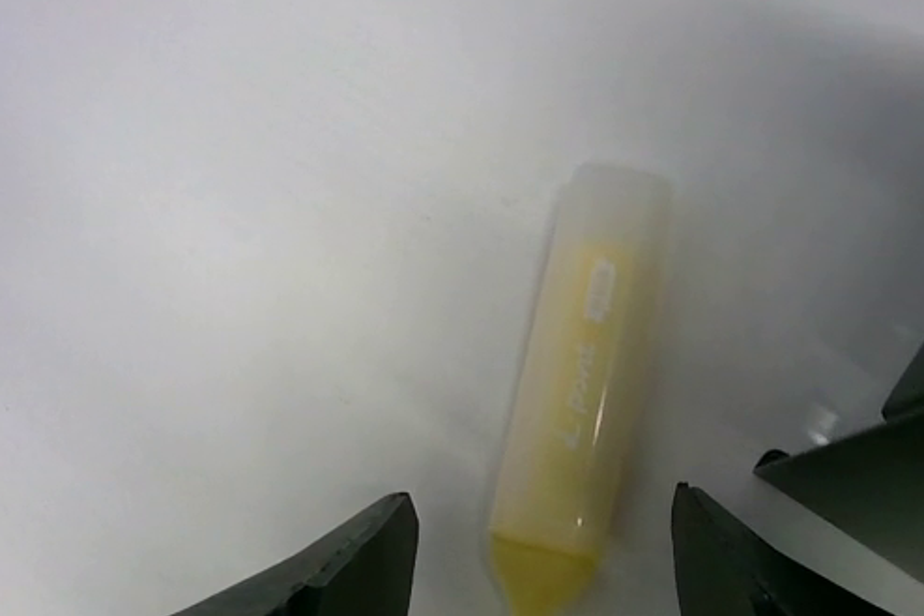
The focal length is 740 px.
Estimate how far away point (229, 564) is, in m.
0.157
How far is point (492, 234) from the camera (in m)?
0.161
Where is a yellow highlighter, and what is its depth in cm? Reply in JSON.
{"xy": [584, 379], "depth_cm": 14.7}
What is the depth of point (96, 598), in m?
0.158
